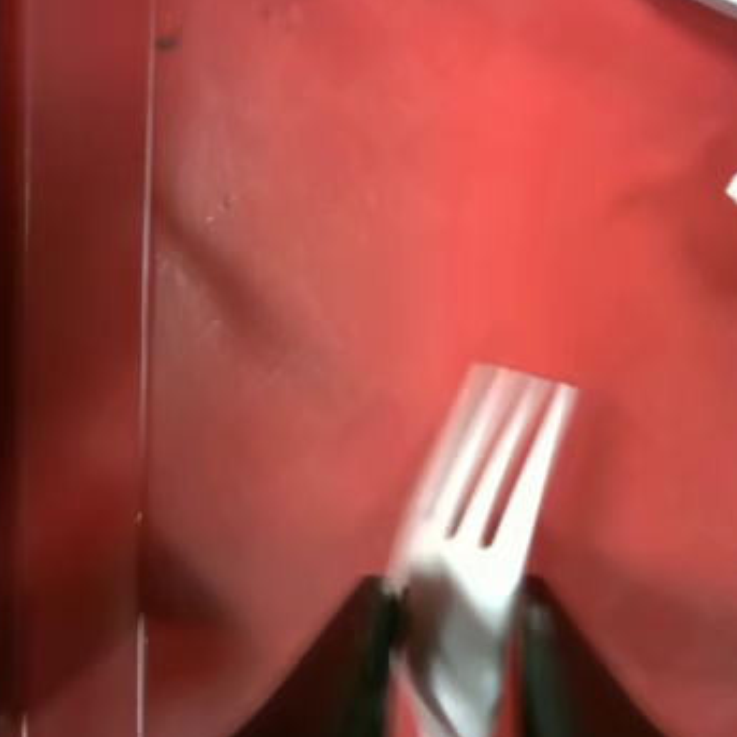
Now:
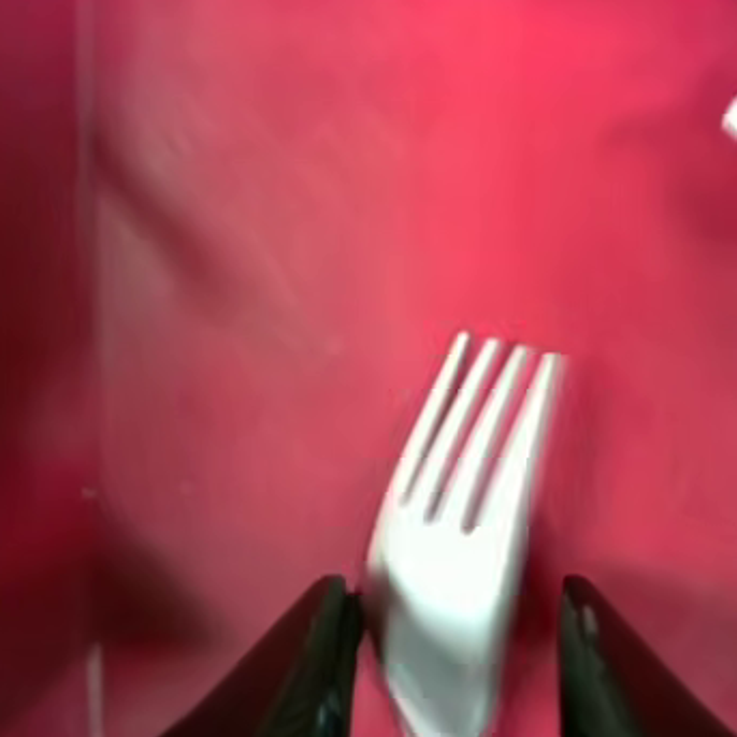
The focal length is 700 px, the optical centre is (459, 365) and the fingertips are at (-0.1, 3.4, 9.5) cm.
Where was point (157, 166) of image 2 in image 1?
[212, 223]
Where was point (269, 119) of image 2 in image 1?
[316, 180]
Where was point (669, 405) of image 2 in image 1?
[676, 437]
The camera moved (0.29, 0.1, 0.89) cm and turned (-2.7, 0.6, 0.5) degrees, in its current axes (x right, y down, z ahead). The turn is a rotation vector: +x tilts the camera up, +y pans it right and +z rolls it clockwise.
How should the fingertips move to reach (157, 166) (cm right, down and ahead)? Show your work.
In image 1: (212, 223)
Lens distortion: small
Corrected for the turn = (212, 223) rotated by (2.7, -0.6, -0.5) degrees = (200, 190)
Parallax in x = 200 - 157 = 43 px
Pixels from centre = 200 - 459 = -259 px
Depth = (focal length · move right - pixels from centre · move ahead) / parallax = (700 · 0.29 - (-259) · 0.89) / 43 = (203 - (-230.51)) / 43 = 433.51 / 43 = 10.1 cm
Right of the camera = (x - centre x) · depth / focal length = (157 - 459) · 10.1 / 700 = -4.4 cm
Down from the camera = (y - centre y) · depth / focal length = (166 - 365) · 10.1 / 700 = -2.9 cm
From the fingertips = (right, down, depth) - fingertips = (-4.4, -2.9, 10.1) - (-0.1, 3.4, 9.5) = (-4.3, -6.3, 0.6) cm
Between the fingers? no
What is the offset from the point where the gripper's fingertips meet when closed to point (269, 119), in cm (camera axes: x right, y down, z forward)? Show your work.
In image 1: (316, 180)
Lens distortion: small
Corrected for the turn = (316, 180) rotated by (2.7, -0.6, -0.5) degrees = (305, 145)
Parallax in x = 305 - 269 = 36 px
Pixels from centre = 305 - 459 = -154 px
Depth = (focal length · move right - pixels from centre · move ahead) / parallax = (700 · 0.29 - (-154) · 0.89) / 36 = (203 - (-137.06)) / 36 = 340.06 / 36 = 9.4 cm
Right of the camera = (x - centre x) · depth / focal length = (269 - 459) · 9.4 / 700 = -2.6 cm
Down from the camera = (y - centre y) · depth / focal length = (119 - 365) · 9.4 / 700 = -3.3 cm
From the fingertips = (right, down, depth) - fingertips = (-2.6, -3.3, 9.4) - (-0.1, 3.4, 9.5) = (-2.5, -6.7, -0.1) cm
Between the fingers? no
